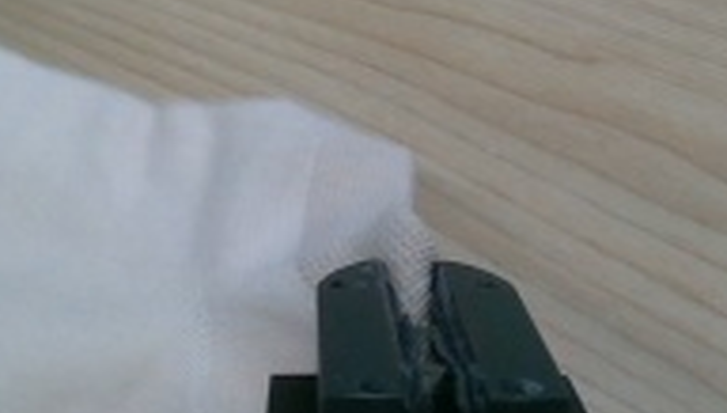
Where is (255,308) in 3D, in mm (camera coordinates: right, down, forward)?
(-18, 17, 134)

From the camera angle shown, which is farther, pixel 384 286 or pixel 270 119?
pixel 270 119

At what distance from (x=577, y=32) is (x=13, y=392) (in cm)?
14.4

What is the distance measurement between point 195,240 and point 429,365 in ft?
0.256

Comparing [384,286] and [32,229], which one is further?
[32,229]

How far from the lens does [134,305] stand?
0.475 ft

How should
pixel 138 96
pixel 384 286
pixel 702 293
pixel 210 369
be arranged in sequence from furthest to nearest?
pixel 138 96 → pixel 702 293 → pixel 210 369 → pixel 384 286

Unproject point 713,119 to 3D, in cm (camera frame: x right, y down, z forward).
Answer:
(7.3, -1.8, 17.7)

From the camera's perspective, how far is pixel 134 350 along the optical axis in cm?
13.6

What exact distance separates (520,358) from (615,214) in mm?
93

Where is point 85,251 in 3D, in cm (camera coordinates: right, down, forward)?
(-5.5, 0.9, 16.0)

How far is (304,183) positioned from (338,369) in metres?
0.083

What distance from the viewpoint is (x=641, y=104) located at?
0.596 ft

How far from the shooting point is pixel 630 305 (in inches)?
6.02

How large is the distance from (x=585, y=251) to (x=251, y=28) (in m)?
0.103

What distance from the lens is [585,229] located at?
165 millimetres

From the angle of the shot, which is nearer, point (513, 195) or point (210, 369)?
point (210, 369)

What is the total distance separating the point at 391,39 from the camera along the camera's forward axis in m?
0.204

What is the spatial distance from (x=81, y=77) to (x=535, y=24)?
113 mm

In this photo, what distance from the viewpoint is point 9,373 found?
0.452 feet

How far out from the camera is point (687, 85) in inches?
7.22

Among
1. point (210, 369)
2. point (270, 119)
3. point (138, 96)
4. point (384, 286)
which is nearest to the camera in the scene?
point (384, 286)

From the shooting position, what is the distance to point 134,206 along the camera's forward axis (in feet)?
0.541
